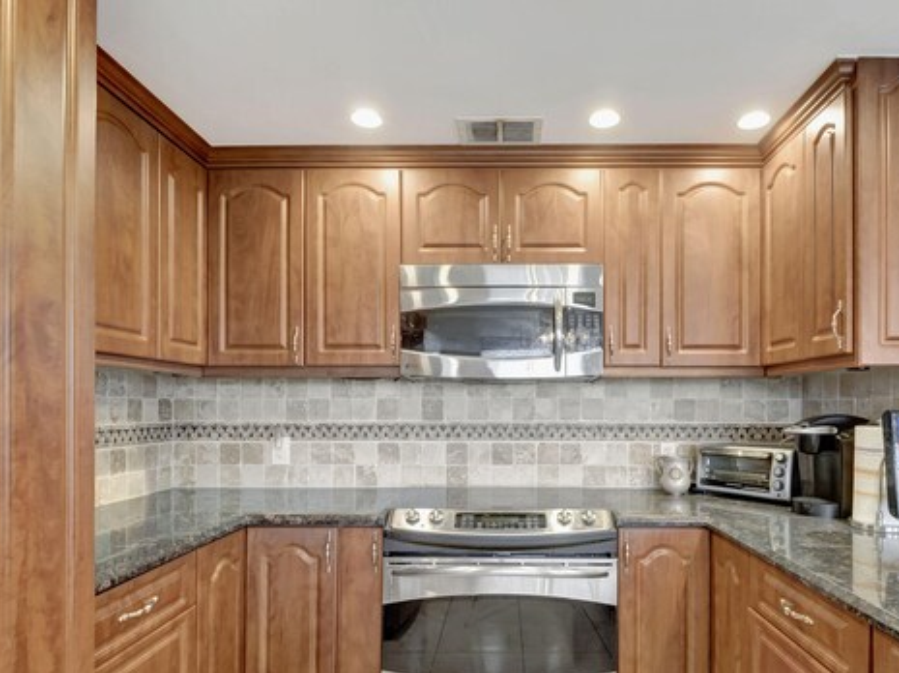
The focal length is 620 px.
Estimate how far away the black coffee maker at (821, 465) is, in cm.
208.2
